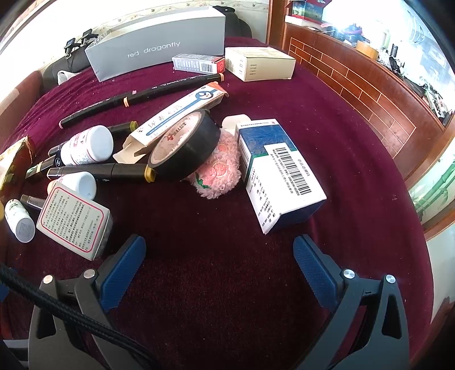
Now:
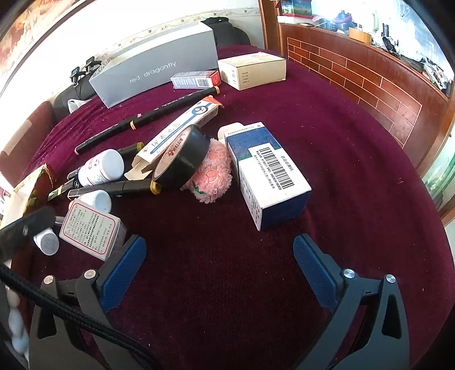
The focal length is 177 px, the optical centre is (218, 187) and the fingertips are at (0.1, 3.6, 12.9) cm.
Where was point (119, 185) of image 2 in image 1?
[107, 167]
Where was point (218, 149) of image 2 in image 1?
[228, 141]
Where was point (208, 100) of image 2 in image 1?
[213, 86]
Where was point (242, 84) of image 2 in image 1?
[248, 76]
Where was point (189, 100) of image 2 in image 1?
[191, 83]
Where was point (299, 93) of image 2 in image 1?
[304, 94]
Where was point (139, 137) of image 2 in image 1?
[133, 116]
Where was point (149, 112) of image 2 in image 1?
[145, 90]
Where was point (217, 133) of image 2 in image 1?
[222, 122]
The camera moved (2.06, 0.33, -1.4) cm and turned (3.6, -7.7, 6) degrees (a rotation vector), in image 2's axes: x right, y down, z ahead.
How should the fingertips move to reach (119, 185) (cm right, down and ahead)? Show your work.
Same point in image 1: (107, 167)
Lens distortion: too large to triangulate
Depth ≈ 15.6 cm
Right of the camera ≈ -9.9 cm
Down from the camera ≈ -0.3 cm
From the fingertips = (right, down, depth) − fingertips = (-9.9, -0.3, 15.6) − (0.1, 3.6, 12.9) = (-10.0, -3.9, 2.7) cm
If I closed now, would that point be between the fingertips? no
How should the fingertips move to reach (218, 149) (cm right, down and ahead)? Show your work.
Same point in image 1: (228, 141)
Lens distortion: small
Corrected for the turn = (228, 141) rotated by (-3.6, 7.7, -6) degrees = (248, 150)
Disparity in x = 248 − 218 = 30 px
Pixels from centre = 248 − 218 = 30 px
Depth = (focal length × move right − pixels from centre × move ahead) / disparity = (177 × 2.06 − 30 × (-1.4)) / 30 = (364.62 − (-42)) / 30 = 406.62 / 30 = 13.6 cm
Right of the camera = (x − centre x) × depth / focal length = (218 − 218) × 13.6 / 177 = 0.0 cm
Down from the camera = (y − centre y) × depth / focal length = (149 − 187) × 13.6 / 177 = -2.9 cm
From the fingertips = (right, down, depth) − fingertips = (0.0, -2.9, 13.6) − (0.1, 3.6, 12.9) = (-0.1, -6.5, 0.7) cm
If I closed now, would that point be between the fingertips? no
